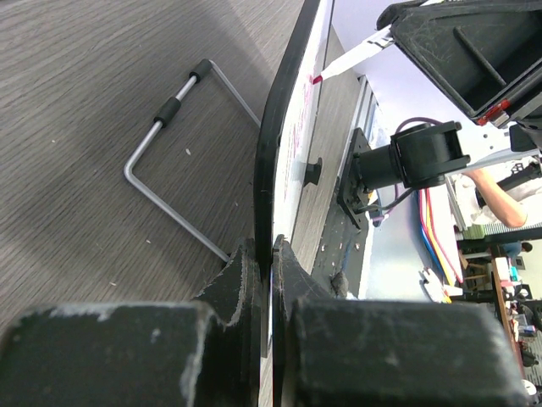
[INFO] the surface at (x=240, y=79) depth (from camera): 13 inches
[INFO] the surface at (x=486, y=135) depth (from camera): 17 inches
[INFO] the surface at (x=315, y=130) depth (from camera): 18 inches
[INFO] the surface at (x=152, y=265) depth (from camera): 8 inches
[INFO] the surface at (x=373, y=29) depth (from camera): 26 inches
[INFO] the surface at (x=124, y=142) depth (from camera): 8 inches
